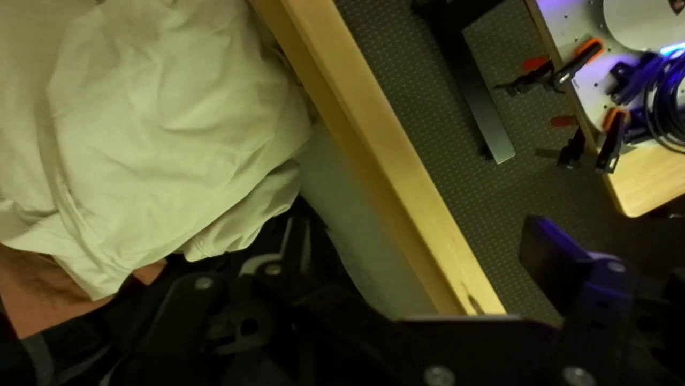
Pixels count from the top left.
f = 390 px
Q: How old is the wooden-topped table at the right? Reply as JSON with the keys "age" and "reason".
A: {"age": null, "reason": "The photo doesn't show how old the table is."}
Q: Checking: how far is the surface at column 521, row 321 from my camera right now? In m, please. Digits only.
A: 0.097
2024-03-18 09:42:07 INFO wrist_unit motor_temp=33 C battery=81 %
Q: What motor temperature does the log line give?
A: The log line gives a motor temperature of 33 C.
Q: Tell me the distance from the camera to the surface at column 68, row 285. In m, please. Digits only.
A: 0.279
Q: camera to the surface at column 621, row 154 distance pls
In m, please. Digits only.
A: 0.652
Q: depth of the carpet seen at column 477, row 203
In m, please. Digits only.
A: 1.477
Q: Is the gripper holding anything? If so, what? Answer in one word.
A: Nothing
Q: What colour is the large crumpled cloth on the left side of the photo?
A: Cream or off-white
